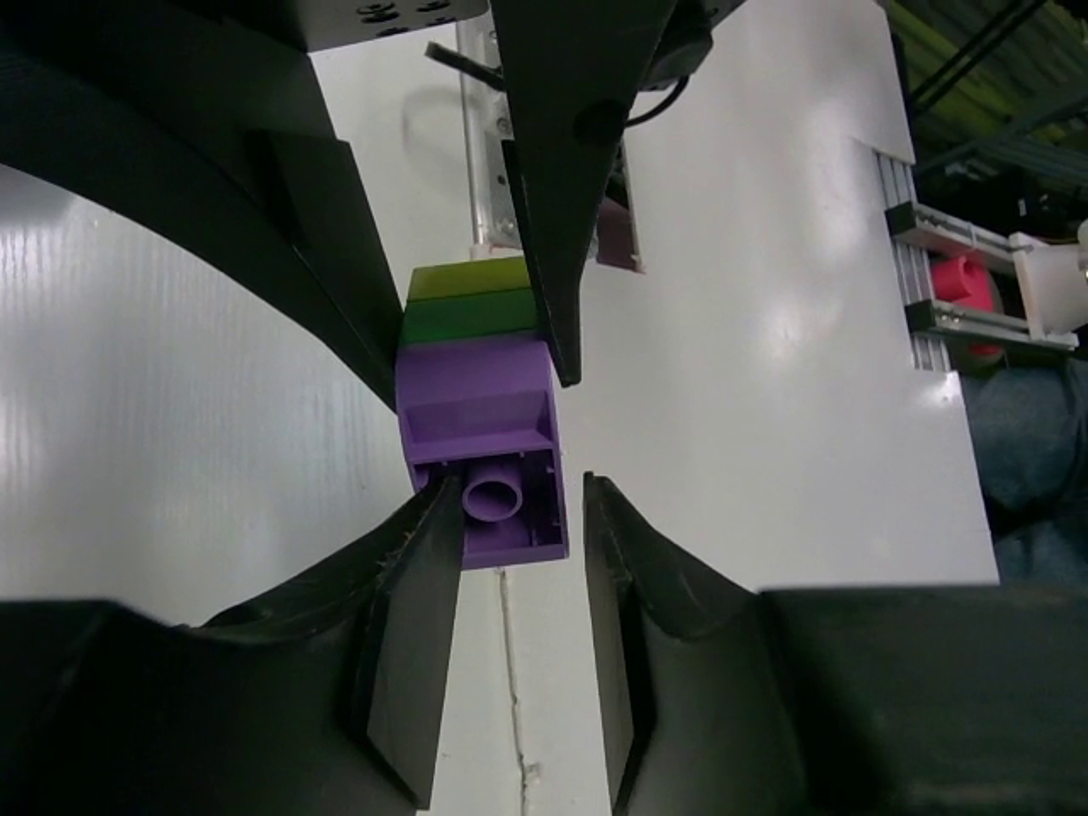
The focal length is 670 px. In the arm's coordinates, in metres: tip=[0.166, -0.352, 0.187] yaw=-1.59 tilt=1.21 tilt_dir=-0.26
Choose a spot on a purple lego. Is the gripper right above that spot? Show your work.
Purple lego: at (473, 398)
Going straight down, the gripper lands at: (520, 491)
Error right in the image ≈ -0.018 m
Error up in the image ≈ 0.016 m
Image right, in the arm's axes = (cos(yaw), sin(yaw)) = (cos(-1.59), sin(-1.59)) = (-0.019, -1.000)
Image up, in the arm's axes = (-sin(yaw), cos(yaw)) = (1.000, -0.019)
Move = error right × image right + error up × image up = -0.018 × (-0.019, -1.000) + 0.016 × (1.000, -0.019) = (0.016, 0.018) m
New position = tip + move = (0.166, -0.352) + (0.016, 0.018) = (0.182, -0.334) m
Distance to move = √(0.016² + 0.018²) = 0.024 m
Lined up (within 0.02 m)? 0.024 ≥ 0.02, so no
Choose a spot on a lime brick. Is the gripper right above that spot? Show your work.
Lime brick: at (500, 272)
Going straight down, the gripper lands at: (520, 491)
Error right in the image ≈ -0.004 m
Error up in the image ≈ 0.054 m
Image right, in the arm's axes = (cos(yaw), sin(yaw)) = (cos(-1.59), sin(-1.59)) = (-0.019, -1.000)
Image up, in the arm's axes = (-sin(yaw), cos(yaw)) = (1.000, -0.019)
Move = error right × image right + error up × image up = -0.004 × (-0.019, -1.000) + 0.054 × (1.000, -0.019) = (0.054, 0.003) m
New position = tip + move = (0.166, -0.352) + (0.054, 0.003) = (0.220, -0.349) m
Distance to move = √(0.054² + 0.003²) = 0.054 m
Lined up (within 0.02 m)? 0.054 ≥ 0.02, so no
